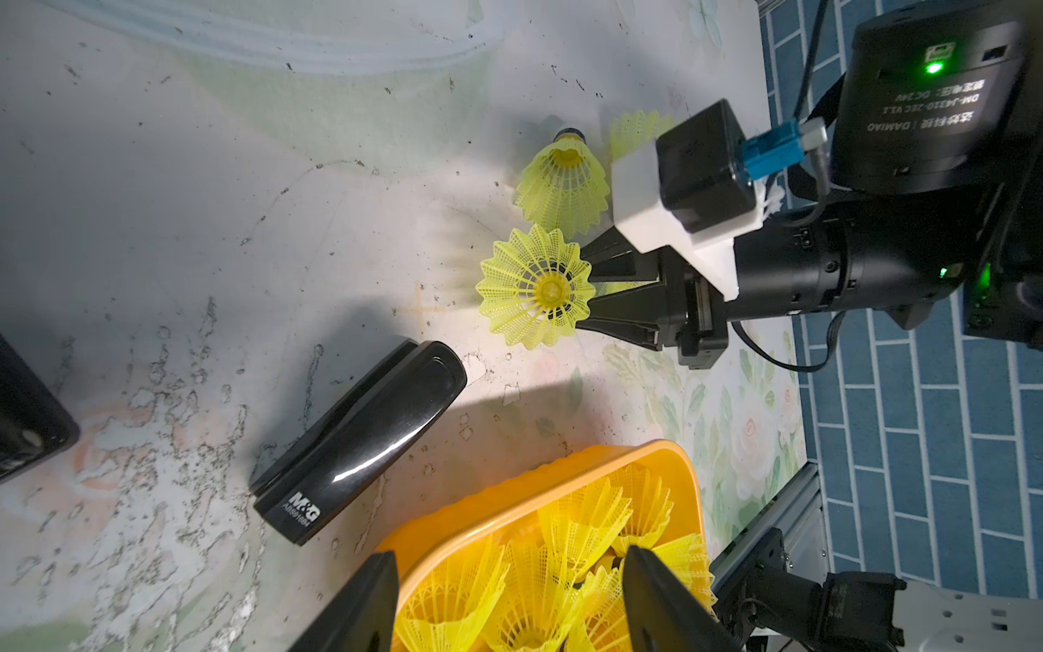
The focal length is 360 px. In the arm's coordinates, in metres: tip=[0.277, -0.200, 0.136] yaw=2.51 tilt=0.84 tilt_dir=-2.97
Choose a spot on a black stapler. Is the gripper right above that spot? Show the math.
Black stapler: at (362, 435)
Going straight down, the gripper lands at: (365, 467)
Gap right in the image ≈ -0.013 m
Gap up in the image ≈ 0.021 m
Image right, in the arm's axes = (cos(yaw), sin(yaw)) = (cos(2.51), sin(2.51)) = (-0.807, 0.590)
Image up, in the arm's axes = (-sin(yaw), cos(yaw)) = (-0.590, -0.807)
Move = gap right × image right + gap up × image up = -0.013 × (-0.807, 0.590) + 0.021 × (-0.590, -0.807) = (-0.002, -0.025) m
New position = tip + move = (0.277, -0.200) + (-0.002, -0.025) = (0.275, -0.225) m
Distance to move = √((-0.002)² + (-0.025)²) = 0.025 m
Lined up (within 0.02 m)? 0.025 ≥ 0.02, so no
